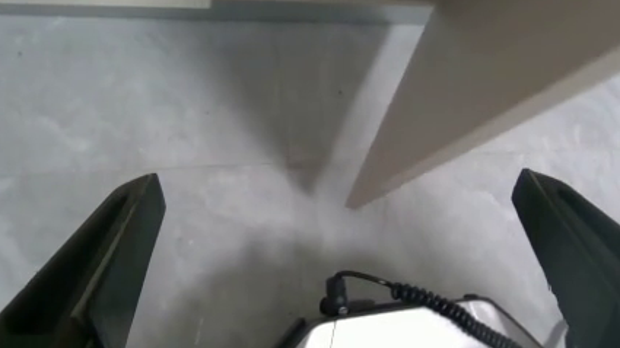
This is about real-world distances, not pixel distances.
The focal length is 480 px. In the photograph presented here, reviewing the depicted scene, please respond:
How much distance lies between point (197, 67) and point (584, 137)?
0.81 m

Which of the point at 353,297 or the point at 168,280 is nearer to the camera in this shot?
the point at 353,297

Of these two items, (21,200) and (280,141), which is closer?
(21,200)

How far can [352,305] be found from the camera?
56.5 cm

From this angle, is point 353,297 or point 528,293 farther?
point 528,293

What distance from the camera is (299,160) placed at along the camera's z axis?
2.792ft

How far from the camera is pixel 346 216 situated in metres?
0.84

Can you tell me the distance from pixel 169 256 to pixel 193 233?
0.05m

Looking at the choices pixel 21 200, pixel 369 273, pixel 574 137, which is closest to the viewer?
pixel 21 200

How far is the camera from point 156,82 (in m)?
0.81

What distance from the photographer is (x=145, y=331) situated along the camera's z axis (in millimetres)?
718

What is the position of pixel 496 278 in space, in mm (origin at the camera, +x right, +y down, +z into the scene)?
(357, 202, 901)

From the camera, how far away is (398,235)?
2.842 feet

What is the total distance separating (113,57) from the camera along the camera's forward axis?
2.635 feet

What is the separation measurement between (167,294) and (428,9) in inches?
25.83

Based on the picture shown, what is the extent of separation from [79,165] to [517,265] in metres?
0.81

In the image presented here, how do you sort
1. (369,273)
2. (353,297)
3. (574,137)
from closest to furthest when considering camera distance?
(353,297)
(369,273)
(574,137)

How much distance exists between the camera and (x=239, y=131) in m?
0.83

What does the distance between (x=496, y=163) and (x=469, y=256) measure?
0.20 meters

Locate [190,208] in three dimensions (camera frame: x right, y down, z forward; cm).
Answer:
(-20.0, 5.8, 78.2)

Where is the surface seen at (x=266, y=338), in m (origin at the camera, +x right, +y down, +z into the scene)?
(-0.073, 0.270, 0.759)

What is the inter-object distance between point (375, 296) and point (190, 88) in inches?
18.91

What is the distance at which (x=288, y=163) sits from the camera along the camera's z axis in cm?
84.4
